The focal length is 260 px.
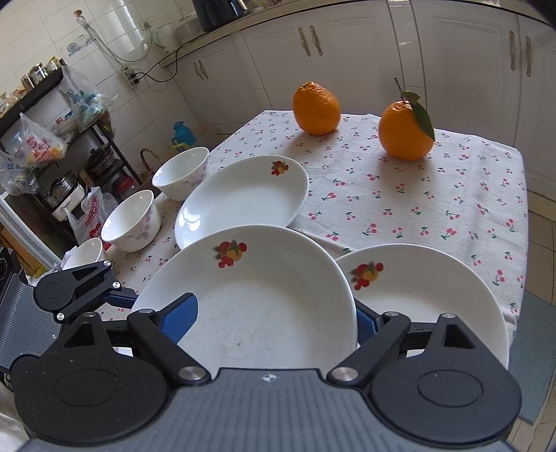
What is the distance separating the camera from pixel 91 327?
74 mm

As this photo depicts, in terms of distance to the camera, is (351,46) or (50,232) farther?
(50,232)

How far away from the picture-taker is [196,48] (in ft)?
3.93

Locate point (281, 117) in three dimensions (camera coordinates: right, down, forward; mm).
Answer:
(25, -265, 523)

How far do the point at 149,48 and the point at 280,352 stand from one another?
2.08 metres

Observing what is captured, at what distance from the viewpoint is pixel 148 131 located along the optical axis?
64.58 inches

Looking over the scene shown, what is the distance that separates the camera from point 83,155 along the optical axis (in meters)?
1.35

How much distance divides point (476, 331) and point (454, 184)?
0.20 m

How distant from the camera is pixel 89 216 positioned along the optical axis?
43.25 inches

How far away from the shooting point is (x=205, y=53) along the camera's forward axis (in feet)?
4.02

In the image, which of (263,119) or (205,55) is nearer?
(263,119)

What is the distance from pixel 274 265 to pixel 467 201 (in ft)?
0.80

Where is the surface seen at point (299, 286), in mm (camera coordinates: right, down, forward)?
(18, 30, 160)

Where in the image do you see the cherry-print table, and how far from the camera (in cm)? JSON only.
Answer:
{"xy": [417, 195], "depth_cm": 27.1}

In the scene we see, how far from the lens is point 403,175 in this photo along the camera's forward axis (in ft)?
0.98

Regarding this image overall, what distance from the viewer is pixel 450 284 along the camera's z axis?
6.76 inches

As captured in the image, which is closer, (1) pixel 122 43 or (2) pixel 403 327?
(2) pixel 403 327
